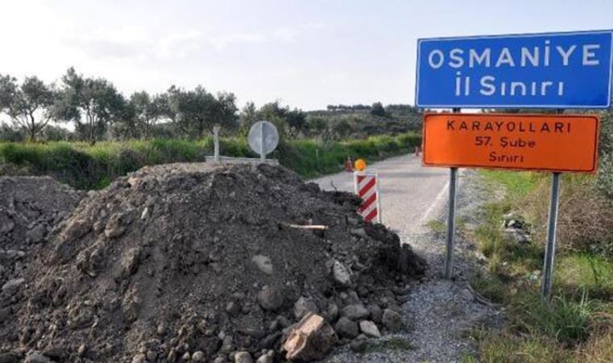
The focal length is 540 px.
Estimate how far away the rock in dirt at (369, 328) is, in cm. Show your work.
Edge pixels: (359, 326), (379, 331)
Real size ~ 17.2 cm
Size in the image = sqrt((379 - 359)**2 + (331 - 326)**2) = 21 px
Distance from the camera = focal length * real size / size in the image = 540 * 17.2 / 21 = 442.3 cm
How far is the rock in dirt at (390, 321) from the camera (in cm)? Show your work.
Edge pixels: (391, 309), (391, 331)
Real size ~ 19.1 cm
Size in the image = 331 - 309 = 22 px
Distance from the camera = focal length * real size / size in the image = 540 * 19.1 / 22 = 468.8 cm
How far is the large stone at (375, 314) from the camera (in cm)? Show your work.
Edge pixels: (374, 304), (374, 321)
Real size ~ 15.3 cm
Size in the image = 321 - 304 = 17 px
Distance from the camera = focal length * real size / size in the image = 540 * 15.3 / 17 = 486.0 cm
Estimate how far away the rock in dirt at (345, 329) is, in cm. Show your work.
Edge pixels: (334, 327), (358, 327)
Real size ~ 20.1 cm
Size in the image = 358 - 334 = 24 px
Distance from the camera = focal length * real size / size in the image = 540 * 20.1 / 24 = 452.2 cm
